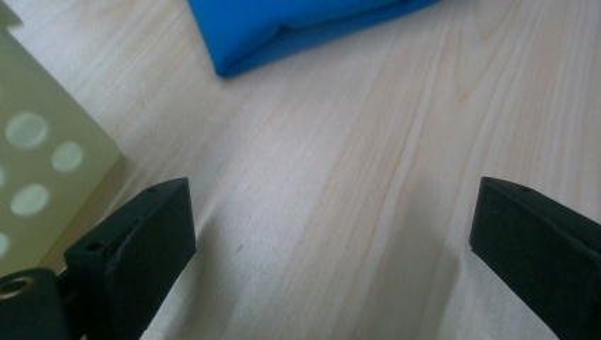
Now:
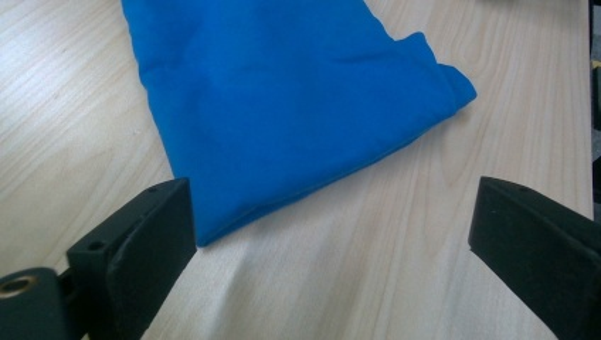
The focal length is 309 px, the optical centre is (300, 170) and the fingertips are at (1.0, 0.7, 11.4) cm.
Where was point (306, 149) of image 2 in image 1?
out of view
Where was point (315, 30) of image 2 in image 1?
out of view
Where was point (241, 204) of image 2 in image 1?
[262, 26]
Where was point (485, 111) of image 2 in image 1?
out of view
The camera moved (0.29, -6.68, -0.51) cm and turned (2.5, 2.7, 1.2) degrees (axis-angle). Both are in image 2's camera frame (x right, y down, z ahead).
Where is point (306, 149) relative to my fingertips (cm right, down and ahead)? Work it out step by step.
In image 1: out of view, so can't triangulate
Depth by eye ≈ 14.2 cm
Right of the camera = (x - centre x) · depth / focal length = (306 - 300) · 14.2 / 309 = 0.3 cm
Down from the camera = (y - centre y) · depth / focal length = (149 - 170) · 14.2 / 309 = -1.0 cm
From the fingertips = (right, down, depth) - fingertips = (0.3, -1.0, 14.2) - (1.0, 0.7, 11.4) = (-0.7, -1.7, 2.8) cm
Between the fingers? no
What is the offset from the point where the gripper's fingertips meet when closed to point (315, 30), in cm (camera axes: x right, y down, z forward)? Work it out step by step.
In image 1: out of view, so can't triangulate
Depth by eye ≈ 18.8 cm
Right of the camera = (x - centre x) · depth / focal length = (315 - 300) · 18.8 / 309 = 0.9 cm
Down from the camera = (y - centre y) · depth / focal length = (30 - 170) · 18.8 / 309 = -8.5 cm
From the fingertips = (right, down, depth) - fingertips = (0.9, -8.5, 18.8) - (1.0, 0.7, 11.4) = (-0.1, -9.2, 7.4) cm
Between the fingers? no
